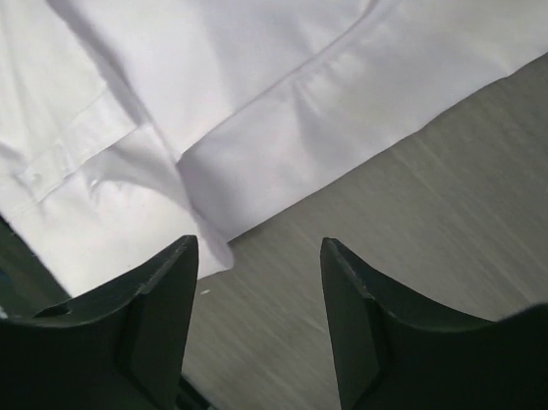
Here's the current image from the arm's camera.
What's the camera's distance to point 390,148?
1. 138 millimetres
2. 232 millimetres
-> 2
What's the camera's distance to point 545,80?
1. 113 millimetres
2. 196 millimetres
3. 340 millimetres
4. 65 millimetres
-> 2
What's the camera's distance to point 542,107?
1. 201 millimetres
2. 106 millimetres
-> 1
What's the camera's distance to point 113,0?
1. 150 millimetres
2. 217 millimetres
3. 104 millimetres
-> 2
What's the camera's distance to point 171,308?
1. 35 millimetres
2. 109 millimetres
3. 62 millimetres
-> 2
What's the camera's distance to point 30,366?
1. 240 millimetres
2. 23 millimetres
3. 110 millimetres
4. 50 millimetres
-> 4
